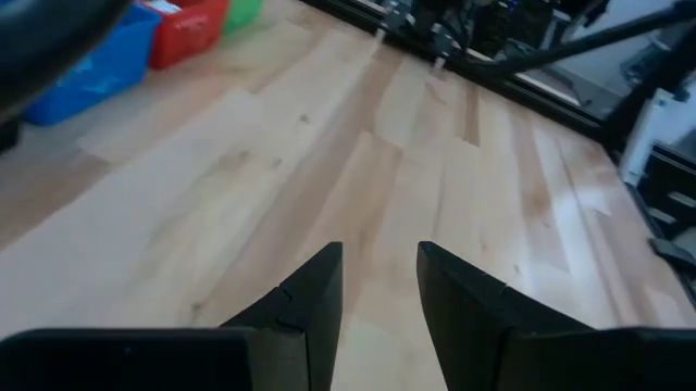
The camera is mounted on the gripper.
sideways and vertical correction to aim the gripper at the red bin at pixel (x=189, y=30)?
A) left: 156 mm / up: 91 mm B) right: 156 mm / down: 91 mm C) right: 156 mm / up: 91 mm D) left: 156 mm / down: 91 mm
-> A
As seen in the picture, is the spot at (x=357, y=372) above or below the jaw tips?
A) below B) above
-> A
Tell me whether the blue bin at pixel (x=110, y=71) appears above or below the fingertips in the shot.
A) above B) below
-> A
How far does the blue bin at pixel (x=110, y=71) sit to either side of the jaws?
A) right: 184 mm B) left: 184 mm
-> B
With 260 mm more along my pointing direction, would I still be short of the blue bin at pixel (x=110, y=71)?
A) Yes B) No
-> B
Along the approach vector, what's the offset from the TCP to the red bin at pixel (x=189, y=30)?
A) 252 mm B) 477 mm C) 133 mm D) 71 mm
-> A
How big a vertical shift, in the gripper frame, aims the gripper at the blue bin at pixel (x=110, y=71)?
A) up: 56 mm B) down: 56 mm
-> A
